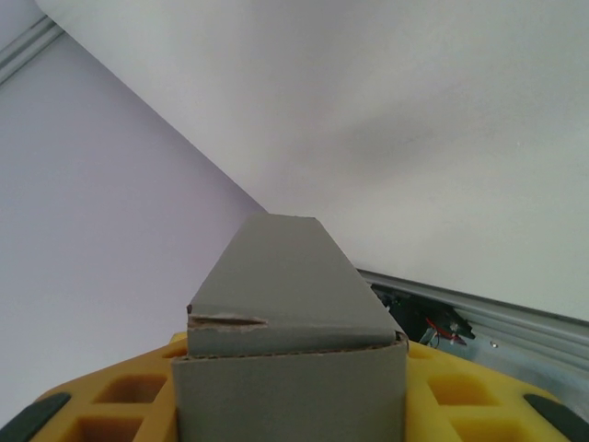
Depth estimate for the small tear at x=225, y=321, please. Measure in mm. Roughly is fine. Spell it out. fifty-nine millimetres
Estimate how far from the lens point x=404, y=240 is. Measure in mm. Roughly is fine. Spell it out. three hundred eighty-nine millimetres
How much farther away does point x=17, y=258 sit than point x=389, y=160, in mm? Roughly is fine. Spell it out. three hundred twenty-nine millimetres
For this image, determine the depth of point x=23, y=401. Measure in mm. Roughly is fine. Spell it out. six hundred millimetres
